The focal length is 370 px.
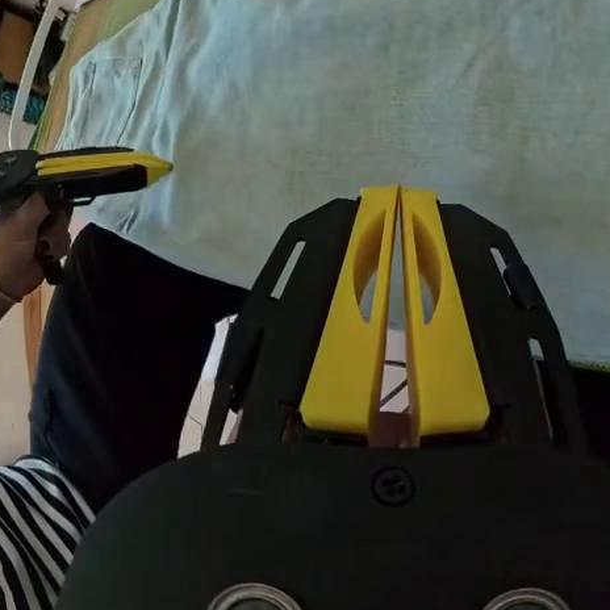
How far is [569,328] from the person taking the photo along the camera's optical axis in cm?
18.3

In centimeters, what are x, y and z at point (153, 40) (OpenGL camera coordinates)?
(-26.4, 38.4, -46.0)

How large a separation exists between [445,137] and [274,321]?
0.659 feet

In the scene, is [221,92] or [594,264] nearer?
[594,264]

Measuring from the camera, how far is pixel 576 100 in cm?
15.7

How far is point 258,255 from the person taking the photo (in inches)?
13.16

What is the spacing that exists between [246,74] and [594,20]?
320 millimetres

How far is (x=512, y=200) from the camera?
194 millimetres

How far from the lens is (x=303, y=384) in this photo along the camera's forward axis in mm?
73

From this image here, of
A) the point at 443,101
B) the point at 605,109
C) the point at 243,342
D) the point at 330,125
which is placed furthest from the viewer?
the point at 330,125

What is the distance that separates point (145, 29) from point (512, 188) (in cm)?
61.5

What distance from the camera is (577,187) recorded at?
168mm

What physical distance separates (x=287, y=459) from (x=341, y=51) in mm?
306

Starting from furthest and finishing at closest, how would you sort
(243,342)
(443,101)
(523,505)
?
(443,101), (243,342), (523,505)

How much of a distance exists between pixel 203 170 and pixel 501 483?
38.6cm

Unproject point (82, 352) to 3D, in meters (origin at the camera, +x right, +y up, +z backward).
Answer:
(-0.295, -0.076, -0.459)

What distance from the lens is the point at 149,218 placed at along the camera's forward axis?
0.43 metres

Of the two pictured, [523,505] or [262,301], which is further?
[262,301]

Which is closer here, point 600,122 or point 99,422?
point 600,122

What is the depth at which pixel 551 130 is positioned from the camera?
0.561ft

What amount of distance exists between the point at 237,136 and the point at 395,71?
0.17 meters

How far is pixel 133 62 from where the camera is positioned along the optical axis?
499 millimetres

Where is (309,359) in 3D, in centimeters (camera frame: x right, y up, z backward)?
(0.1, -1.1, -7.6)
